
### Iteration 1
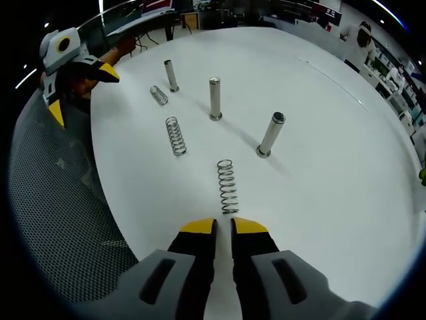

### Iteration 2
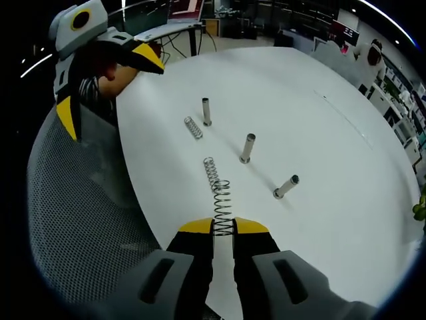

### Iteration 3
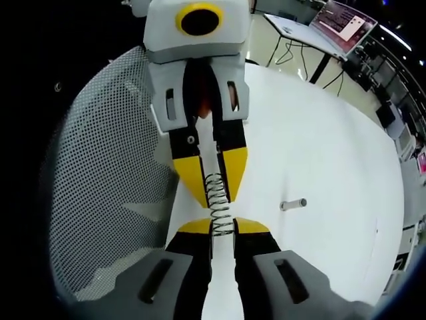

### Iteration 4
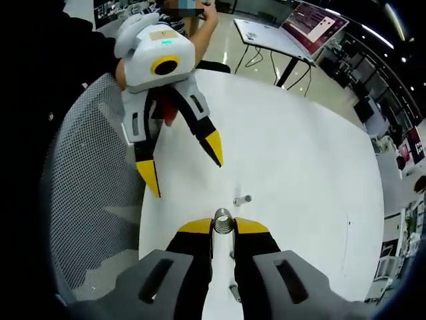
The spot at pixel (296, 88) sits 1719 millimetres from the camera.
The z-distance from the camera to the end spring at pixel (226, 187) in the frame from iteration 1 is 138 millimetres.
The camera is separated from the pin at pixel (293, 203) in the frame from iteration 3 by 174 millimetres.
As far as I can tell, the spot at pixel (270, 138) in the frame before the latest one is 262 millimetres from the camera.
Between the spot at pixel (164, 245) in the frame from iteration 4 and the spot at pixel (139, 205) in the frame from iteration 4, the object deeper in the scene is the spot at pixel (139, 205) in the frame from iteration 4.
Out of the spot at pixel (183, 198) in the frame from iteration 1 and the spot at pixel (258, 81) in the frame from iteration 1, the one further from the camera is the spot at pixel (258, 81) in the frame from iteration 1.
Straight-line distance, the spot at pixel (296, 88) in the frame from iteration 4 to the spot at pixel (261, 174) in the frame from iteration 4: 2099 millimetres.
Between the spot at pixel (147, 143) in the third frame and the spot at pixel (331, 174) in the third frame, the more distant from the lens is the spot at pixel (331, 174) in the third frame.
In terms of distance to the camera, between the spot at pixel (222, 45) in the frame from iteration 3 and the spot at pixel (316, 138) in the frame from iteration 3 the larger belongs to the spot at pixel (316, 138) in the frame from iteration 3.
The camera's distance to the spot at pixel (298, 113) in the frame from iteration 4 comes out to 405 millimetres.
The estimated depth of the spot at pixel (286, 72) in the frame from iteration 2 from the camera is 426 millimetres.
